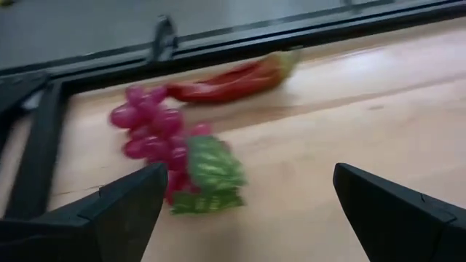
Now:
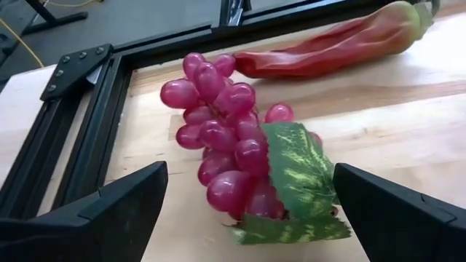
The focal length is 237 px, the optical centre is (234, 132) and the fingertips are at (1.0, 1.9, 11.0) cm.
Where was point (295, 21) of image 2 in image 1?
[213, 58]
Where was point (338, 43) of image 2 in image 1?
[240, 77]
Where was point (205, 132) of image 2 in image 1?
[146, 145]
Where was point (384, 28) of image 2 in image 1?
[268, 68]
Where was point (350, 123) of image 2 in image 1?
[252, 133]
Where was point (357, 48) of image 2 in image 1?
[252, 82]
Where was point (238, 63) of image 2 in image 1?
[169, 91]
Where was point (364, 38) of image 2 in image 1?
[256, 75]
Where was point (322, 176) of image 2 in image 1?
[227, 168]
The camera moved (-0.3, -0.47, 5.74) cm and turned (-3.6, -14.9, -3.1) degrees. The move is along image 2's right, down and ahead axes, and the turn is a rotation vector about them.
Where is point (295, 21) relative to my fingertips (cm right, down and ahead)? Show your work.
Match in image 1: (213, 58)
Lens distortion: small
With the camera's turn undone = (213, 58) rotated by (3.6, 14.9, 3.1) degrees = (280, 41)
Disparity in y = 41 - 21 = 20 px
Pixels from centre = 41 - 132 = -91 px
Depth = (focal length · move down - pixels from centre · move ahead) / disparity = (237 · (-0.47) - (-91) · 5.74) / 20 = (-111.39 - (-522.34)) / 20 = 410.95 / 20 = 20.5 cm
Right of the camera ≈ 5.3 cm
Down from the camera ≈ -9.8 cm
Offset = (right, down, depth) - fingertips = (5.3, -9.8, 20.5) - (1.0, 1.9, 11.0) = (4.3, -11.7, 9.5) cm
Would the fingertips close on that exact spot? no
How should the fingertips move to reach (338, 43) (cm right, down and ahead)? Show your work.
Match in image 1: (240, 77)
Lens distortion: small
With the camera's turn undone = (240, 77) rotated by (3.6, 14.9, 3.1) degrees = (308, 60)
Disparity in x = 308 - 338 = -30 px
Pixels from centre = 308 - 234 = 74 px
Depth = (focal length · move right - pixels from centre · move ahead) / disparity = (237 · (-0.3) - 74 · 5.74) / (-30) = (-71.1 - 424.76) / (-30) = -495.86 / (-30) = 16.5 cm
Right of the camera = (x - centre x) · depth / focal length = (338 - 234) · 16.5 / 237 = 7.2 cm
Down from the camera = (y - centre y) · depth / focal length = (43 - 132) · 16.5 / 237 = -6.2 cm
Offset = (right, down, depth) - fingertips = (7.2, -6.2, 16.5) - (1.0, 1.9, 11.0) = (6.2, -8.1, 5.5) cm
Would the fingertips close on that exact spot? no
